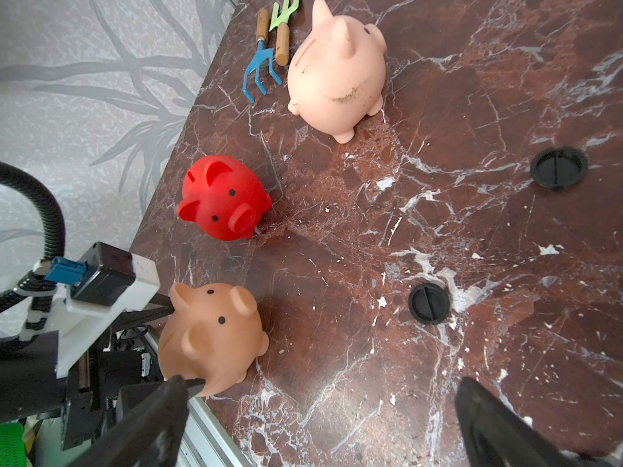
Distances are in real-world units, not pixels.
distance pixel (431, 166) and pixel (404, 387)
Use a full sentence. -> The vector from pixel (431, 166) to pixel (404, 387) has a length of 8.1 inches.
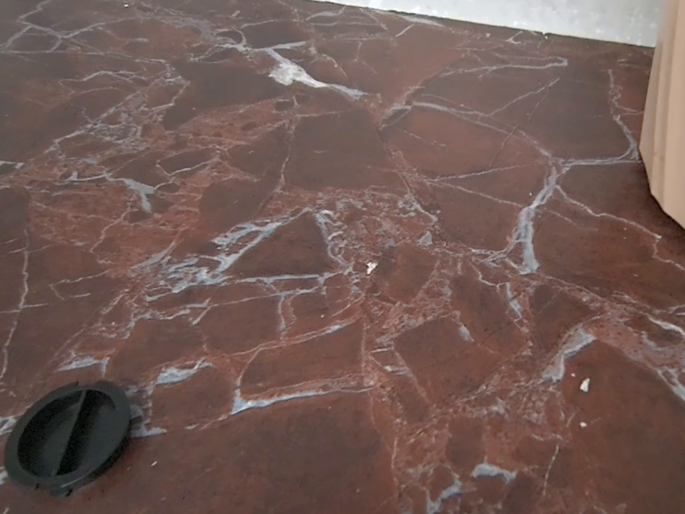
distance pixel (568, 241) and pixel (266, 78)
Use a full sentence. -> The vector from pixel (568, 241) to pixel (266, 78) has a length of 8.4 inches.
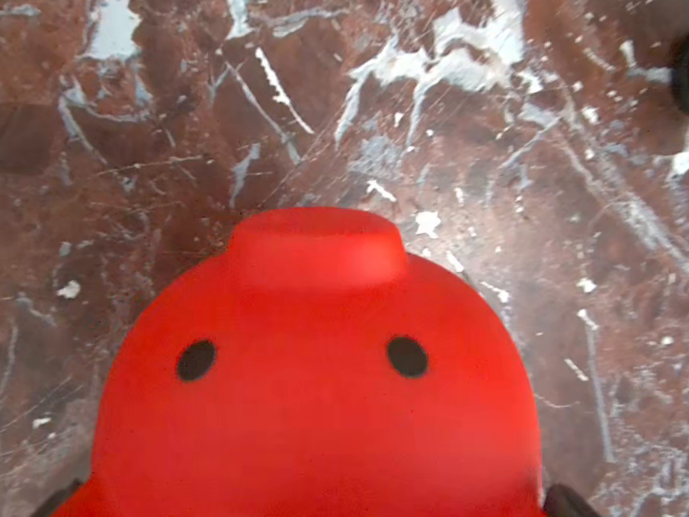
distance pixel (149, 62) and pixel (411, 241)
Use a full sentence. -> The vector from pixel (149, 62) to pixel (411, 241) has a length of 4.3 inches.
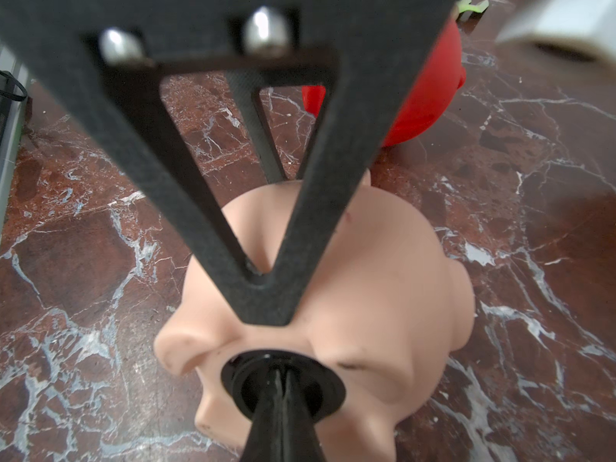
distance pixel (421, 248) and pixel (99, 288)
Use a full sentence. -> The vector from pixel (421, 248) to pixel (99, 288) has a length of 7.9 inches.
